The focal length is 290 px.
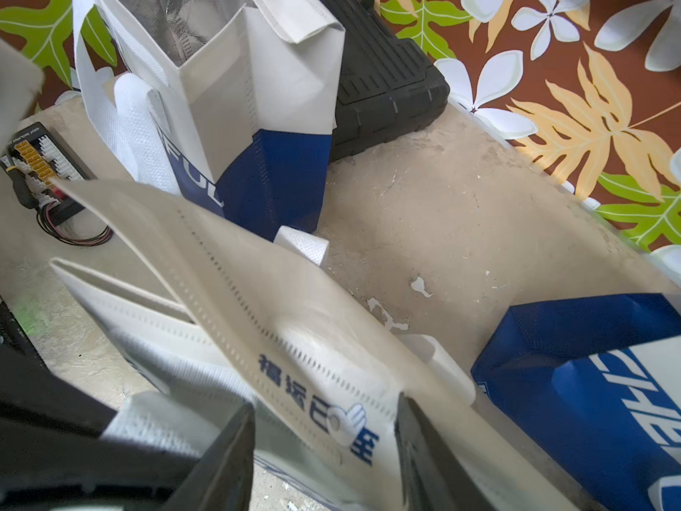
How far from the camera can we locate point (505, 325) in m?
0.400

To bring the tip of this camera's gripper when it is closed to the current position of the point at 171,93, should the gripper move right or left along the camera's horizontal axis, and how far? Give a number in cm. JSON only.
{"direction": "left", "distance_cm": 8.9}

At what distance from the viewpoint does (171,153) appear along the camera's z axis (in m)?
0.200

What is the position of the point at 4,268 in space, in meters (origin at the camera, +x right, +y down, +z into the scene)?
(-0.398, 0.015, 0.314)

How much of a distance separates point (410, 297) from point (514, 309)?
141 mm

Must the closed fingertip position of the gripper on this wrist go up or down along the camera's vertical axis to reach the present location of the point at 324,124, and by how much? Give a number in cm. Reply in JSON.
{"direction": "up", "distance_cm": 14.1}

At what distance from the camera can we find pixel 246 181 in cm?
23.1

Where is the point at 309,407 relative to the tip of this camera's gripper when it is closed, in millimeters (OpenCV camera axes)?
(-6, -3, 1)

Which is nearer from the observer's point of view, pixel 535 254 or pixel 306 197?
pixel 306 197

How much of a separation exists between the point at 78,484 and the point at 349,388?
0.074m

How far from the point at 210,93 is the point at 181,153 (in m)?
0.056

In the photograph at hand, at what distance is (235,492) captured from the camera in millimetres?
73

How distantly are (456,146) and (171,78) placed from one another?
48.9cm

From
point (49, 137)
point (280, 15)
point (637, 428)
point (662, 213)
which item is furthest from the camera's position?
point (662, 213)

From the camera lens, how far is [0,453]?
0.177 feet

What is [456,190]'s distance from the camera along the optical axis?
1.595ft

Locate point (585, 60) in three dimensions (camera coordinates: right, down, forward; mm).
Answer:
(357, -267, 442)

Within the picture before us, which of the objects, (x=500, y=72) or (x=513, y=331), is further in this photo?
(x=500, y=72)

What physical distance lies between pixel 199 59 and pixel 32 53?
0.484 metres

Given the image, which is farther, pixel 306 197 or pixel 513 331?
pixel 513 331

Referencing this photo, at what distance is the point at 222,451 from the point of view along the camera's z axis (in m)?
0.068

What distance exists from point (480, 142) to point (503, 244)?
0.622 feet

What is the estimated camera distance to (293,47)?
15.8 centimetres

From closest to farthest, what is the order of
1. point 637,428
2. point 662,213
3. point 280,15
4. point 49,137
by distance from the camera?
1. point 280,15
2. point 637,428
3. point 49,137
4. point 662,213

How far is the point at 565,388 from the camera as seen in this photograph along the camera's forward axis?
269 millimetres

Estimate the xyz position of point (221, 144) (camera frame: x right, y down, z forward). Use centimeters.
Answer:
(-8.0, -6.9, 18.6)

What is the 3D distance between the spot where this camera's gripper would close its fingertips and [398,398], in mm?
25
